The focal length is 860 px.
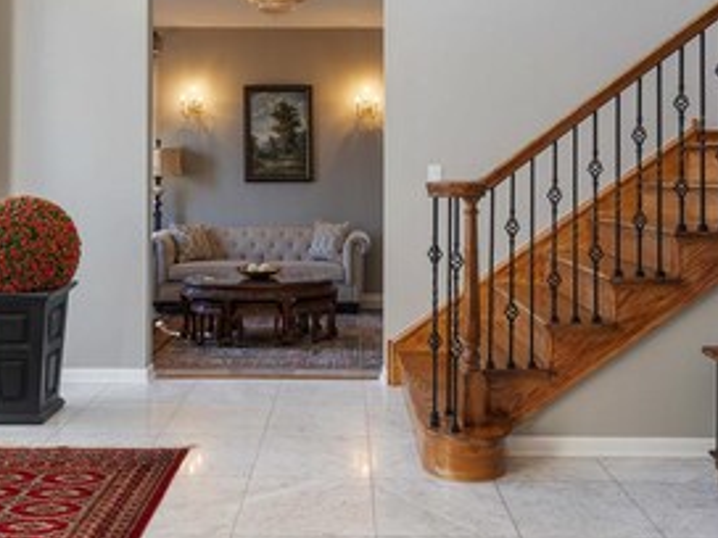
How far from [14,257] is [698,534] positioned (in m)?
3.12

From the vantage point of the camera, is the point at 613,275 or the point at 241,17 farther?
the point at 241,17

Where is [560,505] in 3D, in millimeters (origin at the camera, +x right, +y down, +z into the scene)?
(735, 849, 3260)

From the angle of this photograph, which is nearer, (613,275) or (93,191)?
(613,275)

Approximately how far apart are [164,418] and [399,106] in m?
2.11

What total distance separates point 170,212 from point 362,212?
82.1 inches

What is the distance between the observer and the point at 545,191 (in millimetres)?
4825

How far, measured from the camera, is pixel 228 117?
9171mm

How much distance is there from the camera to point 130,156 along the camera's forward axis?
193 inches

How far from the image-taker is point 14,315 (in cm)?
411

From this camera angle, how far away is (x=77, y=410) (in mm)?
4495

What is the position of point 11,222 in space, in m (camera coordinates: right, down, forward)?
(-1.67, -0.23, 4.07)

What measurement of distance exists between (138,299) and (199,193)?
14.2ft

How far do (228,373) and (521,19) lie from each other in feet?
9.04

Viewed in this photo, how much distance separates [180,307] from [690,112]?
4291mm

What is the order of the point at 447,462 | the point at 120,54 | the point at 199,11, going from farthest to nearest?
the point at 199,11 → the point at 120,54 → the point at 447,462

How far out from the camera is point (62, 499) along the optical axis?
10.7 feet

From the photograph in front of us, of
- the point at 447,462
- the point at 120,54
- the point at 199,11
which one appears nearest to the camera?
the point at 447,462

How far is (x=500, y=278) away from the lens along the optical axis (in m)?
4.81

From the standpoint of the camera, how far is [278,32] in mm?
9069

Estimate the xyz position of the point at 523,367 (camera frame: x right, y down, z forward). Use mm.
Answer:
(692, 403, 3686)

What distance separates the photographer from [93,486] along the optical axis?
339 cm
